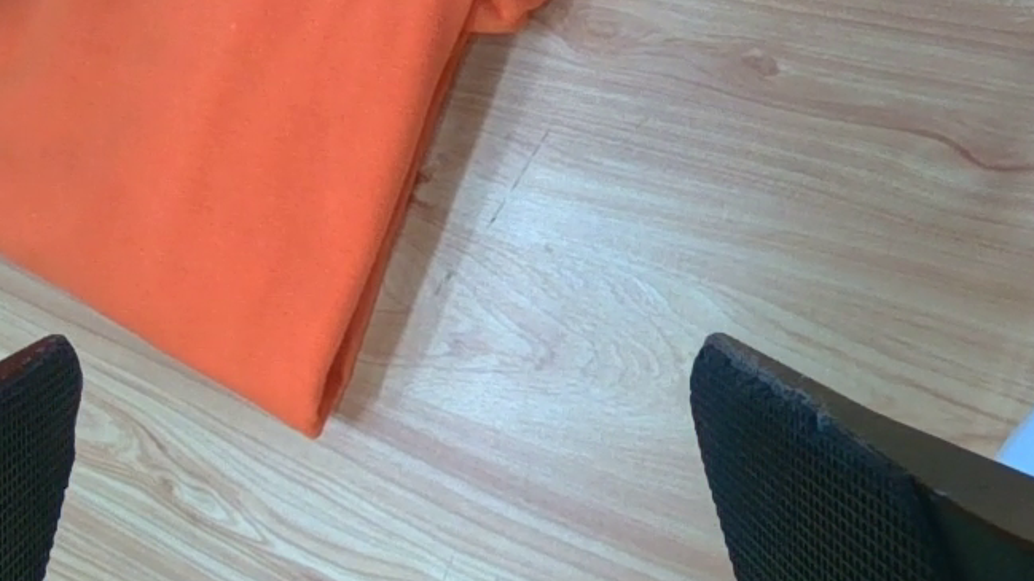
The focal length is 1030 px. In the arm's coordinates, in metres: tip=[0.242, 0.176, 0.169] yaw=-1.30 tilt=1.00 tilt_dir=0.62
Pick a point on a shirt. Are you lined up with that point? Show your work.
Shirt: at (271, 236)
Going straight down, the gripper lands at: (657, 307)
Gap right in the picture ≈ -0.109 m
Gap up in the picture ≈ 0.021 m
Picture right, in the arm's axes = (cos(yaw), sin(yaw)) = (cos(-1.30), sin(-1.30)) = (0.267, -0.964)
Picture up, in the arm's axes = (-sin(yaw), cos(yaw)) = (0.964, 0.267)
Move = gap right × picture right + gap up × picture up = -0.109 × (0.267, -0.964) + 0.021 × (0.964, 0.267) = (-0.009, 0.111) m
New position = tip + move = (0.242, 0.176) + (-0.009, 0.111) = (0.233, 0.287) m
Length of the move = √((-0.009)² + 0.111²) = 0.111 m
Lined up (within 0.02 m)? 0.111 ≥ 0.02, so no
